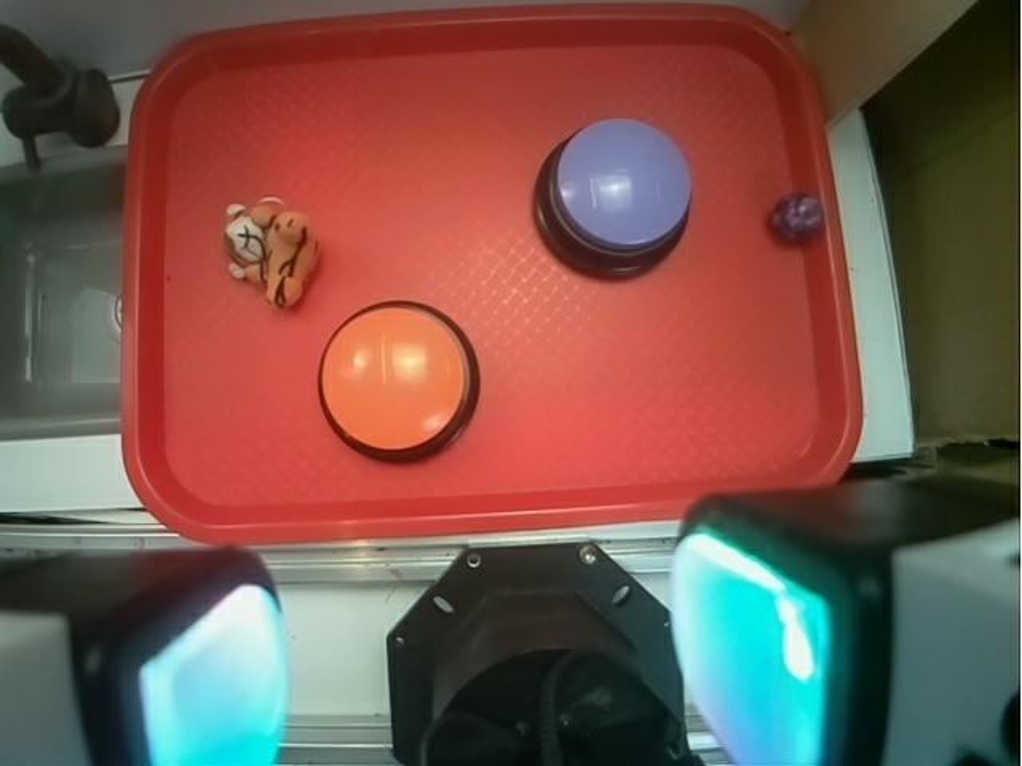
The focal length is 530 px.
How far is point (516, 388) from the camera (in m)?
0.318
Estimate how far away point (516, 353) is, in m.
0.320
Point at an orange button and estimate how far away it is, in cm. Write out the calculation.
Location: (400, 371)
Edge pixels: (320, 380), (476, 380)
Apparent span = 476 - 320 = 156 px
Physical span ≈ 8.2 cm
Distance from the camera = focal length * physical span / apparent span = 530 * 8.2 / 156 = 27.9 cm
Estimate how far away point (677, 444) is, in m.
0.317
